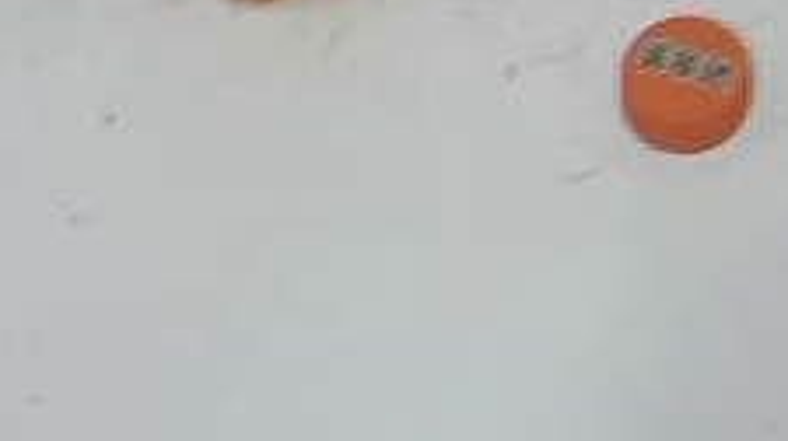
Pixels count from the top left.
[request] What's the grasp width for the orange cap located at (691, 75)?
a. 0.6 in
b. 2.1 in
c. 1.1 in
[reply] c
